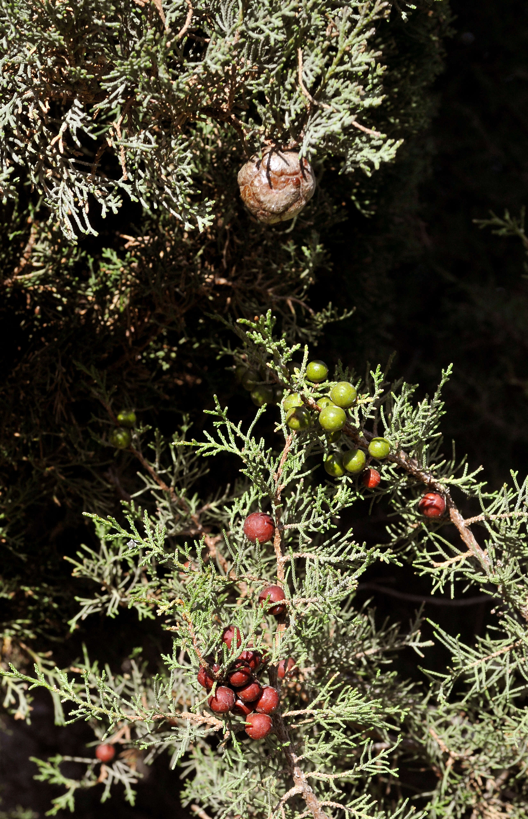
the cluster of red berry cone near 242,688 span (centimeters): 4.1
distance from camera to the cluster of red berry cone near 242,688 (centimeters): 29.2
